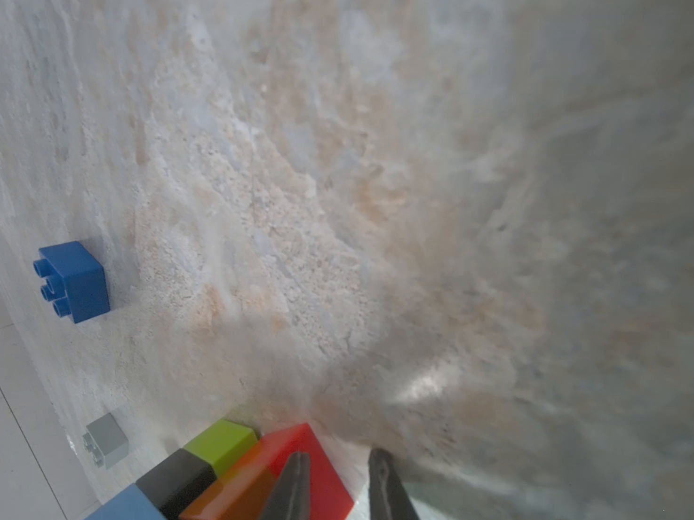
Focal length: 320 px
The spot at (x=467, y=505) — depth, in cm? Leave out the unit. 7.9
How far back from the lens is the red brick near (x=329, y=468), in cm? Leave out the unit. 10.7
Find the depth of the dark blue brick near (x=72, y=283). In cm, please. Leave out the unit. 17.2
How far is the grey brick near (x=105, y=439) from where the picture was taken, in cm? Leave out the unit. 26.1
